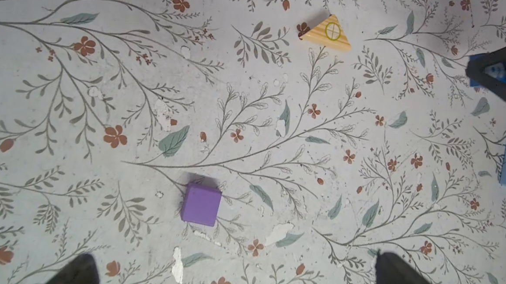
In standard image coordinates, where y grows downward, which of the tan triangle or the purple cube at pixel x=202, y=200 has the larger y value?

The purple cube

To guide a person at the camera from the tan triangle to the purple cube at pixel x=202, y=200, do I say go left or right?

Left

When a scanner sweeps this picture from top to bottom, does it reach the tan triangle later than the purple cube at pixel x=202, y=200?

No

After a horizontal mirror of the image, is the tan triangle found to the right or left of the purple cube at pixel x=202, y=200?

Left

